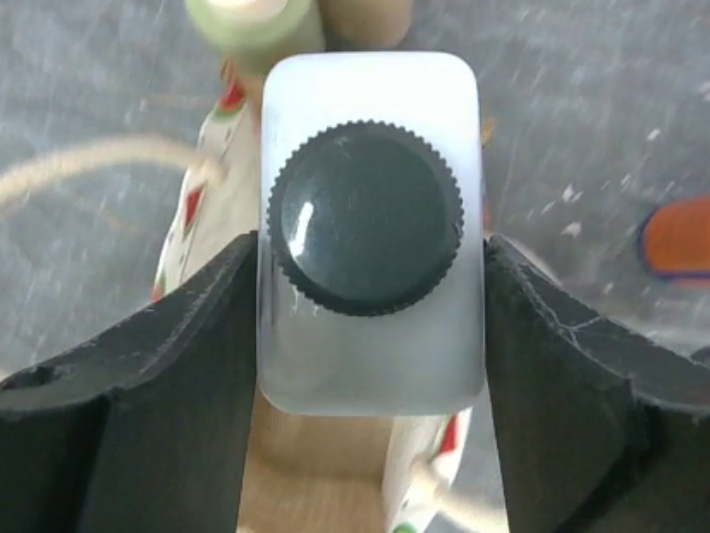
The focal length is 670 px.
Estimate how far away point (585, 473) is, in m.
0.07
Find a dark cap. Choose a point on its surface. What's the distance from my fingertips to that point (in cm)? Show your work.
Where the fingertips would meet: at (371, 257), depth: about 14.9 cm
Dark cap: at (370, 220), depth: about 12.5 cm
Ahead = object depth - fingertip depth = 12.5 - 14.9 = -2.4 cm
Right of the fingertips: about 0.0 cm
Down from the fingertips: about -0.9 cm
Distance = sqrt(ahead^2 + right^2 + down^2) = sqrt((-2.4)^2 + 0.0^2 + (-0.9)^2) = 2.6 cm
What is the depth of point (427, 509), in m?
0.29
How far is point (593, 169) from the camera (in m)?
0.47
